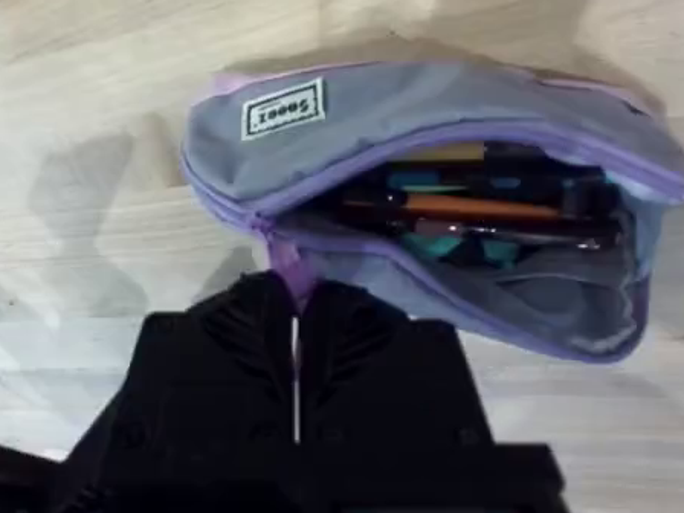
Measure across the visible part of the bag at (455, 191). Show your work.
Real size ≈ 20.5 cm
Edges: (188, 129), (656, 238)
Size in pixels = √((656 - 188)² + (238 - 129)²) = 481 px
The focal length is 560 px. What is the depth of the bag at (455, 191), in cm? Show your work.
Depth = focal length · real size / size in pixels = 560 · 20.5 / 481 = 23.9 cm
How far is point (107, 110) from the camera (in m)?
0.335
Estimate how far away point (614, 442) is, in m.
0.338
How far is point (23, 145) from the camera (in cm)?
36.7
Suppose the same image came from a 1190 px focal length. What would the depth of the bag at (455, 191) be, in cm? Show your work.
Depth = focal length · real size / size in pixels = 1190 · 20.5 / 481 = 50.7 cm
